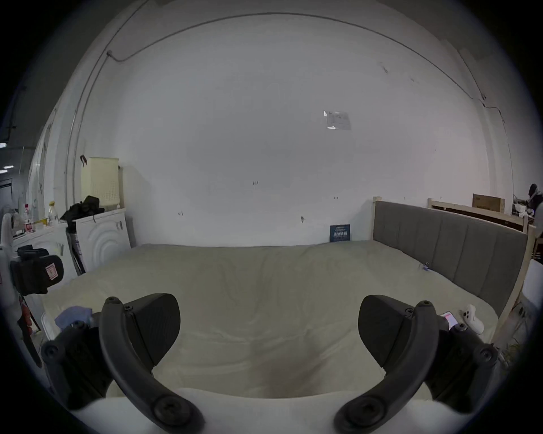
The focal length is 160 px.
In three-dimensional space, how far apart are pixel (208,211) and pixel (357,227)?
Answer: 1.201 meters.
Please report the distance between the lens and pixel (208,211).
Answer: 1.183 meters.
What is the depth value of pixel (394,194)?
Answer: 1.159 meters.
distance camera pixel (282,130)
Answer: 1.093 meters.
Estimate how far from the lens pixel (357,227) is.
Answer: 1.203 meters.
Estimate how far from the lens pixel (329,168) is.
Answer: 1.136 meters.
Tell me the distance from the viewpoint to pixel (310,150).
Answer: 1.116 meters.
